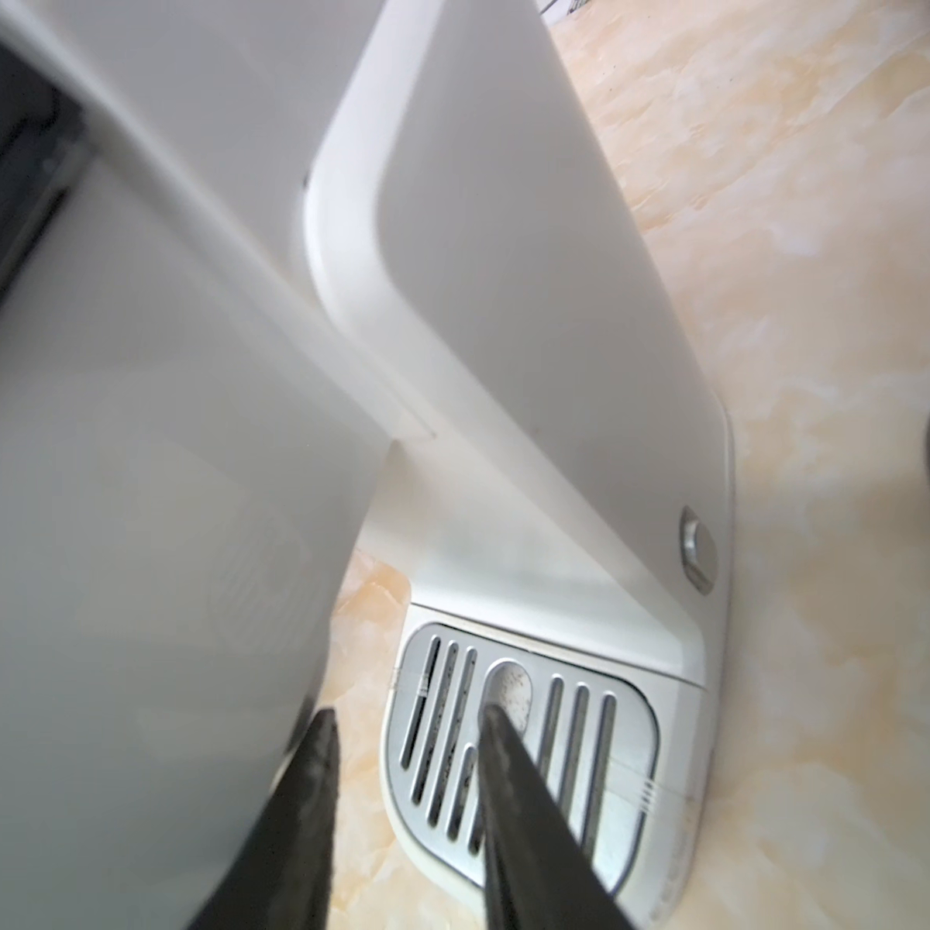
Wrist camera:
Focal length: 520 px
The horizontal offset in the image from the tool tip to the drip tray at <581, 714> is 5.7 cm to the right.
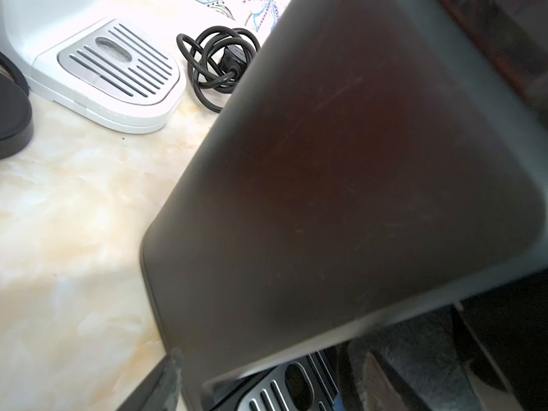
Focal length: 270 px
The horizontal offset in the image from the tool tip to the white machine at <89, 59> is 14.3 cm to the left.
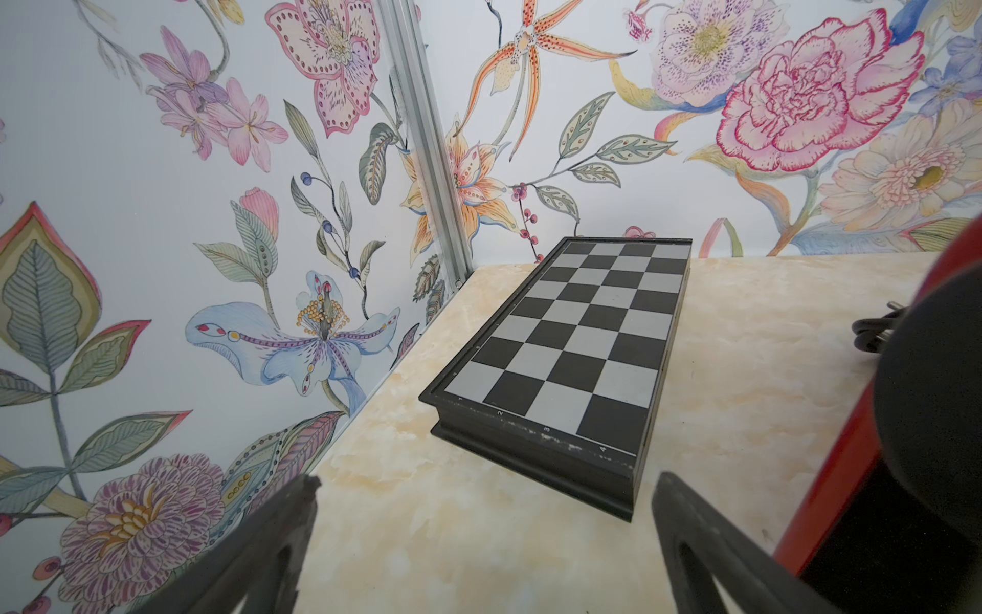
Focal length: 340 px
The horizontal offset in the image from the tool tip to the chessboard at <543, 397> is 4.1 cm to the right.
